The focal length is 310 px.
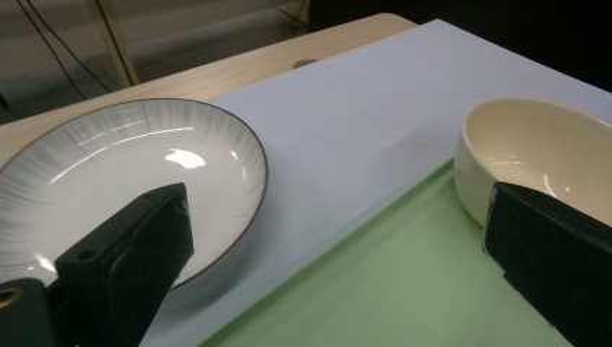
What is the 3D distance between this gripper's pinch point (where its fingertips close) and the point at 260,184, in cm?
11.4

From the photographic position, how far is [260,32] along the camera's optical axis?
1751 mm

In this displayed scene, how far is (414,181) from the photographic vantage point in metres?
0.266

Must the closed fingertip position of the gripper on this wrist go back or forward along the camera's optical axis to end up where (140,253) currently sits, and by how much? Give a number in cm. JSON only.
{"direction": "back", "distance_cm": 4.8}

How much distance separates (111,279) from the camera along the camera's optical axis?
2.25 inches

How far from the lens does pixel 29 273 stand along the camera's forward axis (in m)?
0.181

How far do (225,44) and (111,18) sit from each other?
1.995 feet

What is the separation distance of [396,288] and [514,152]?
15.8 cm

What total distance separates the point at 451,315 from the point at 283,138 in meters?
0.190

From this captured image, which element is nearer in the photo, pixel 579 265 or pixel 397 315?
pixel 579 265

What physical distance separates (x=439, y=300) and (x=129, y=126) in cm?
27.2

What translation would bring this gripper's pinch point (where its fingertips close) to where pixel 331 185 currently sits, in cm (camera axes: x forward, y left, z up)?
(14.3, -1.1, -0.2)

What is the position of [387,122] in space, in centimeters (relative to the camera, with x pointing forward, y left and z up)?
(31.4, -8.1, 5.2)

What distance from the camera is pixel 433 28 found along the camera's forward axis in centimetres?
46.4

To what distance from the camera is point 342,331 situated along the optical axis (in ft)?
0.597

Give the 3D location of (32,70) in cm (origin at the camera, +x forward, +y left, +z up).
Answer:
(102.6, 90.3, 34.2)

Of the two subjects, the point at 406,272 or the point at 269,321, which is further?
the point at 406,272

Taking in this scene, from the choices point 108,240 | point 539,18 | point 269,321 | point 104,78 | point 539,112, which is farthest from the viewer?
point 104,78

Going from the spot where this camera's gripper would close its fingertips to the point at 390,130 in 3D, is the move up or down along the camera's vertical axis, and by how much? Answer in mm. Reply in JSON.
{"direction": "up", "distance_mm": 49}

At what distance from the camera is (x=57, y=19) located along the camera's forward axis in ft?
3.372

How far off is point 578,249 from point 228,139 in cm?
23.5

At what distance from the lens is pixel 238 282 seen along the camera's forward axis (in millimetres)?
200

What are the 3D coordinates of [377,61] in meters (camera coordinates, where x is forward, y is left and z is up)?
(0.390, -0.089, 0.140)

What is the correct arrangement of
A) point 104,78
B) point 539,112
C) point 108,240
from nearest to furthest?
point 108,240 < point 539,112 < point 104,78

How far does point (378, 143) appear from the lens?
293mm

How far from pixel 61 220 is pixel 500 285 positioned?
30.2cm

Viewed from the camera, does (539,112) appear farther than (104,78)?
No
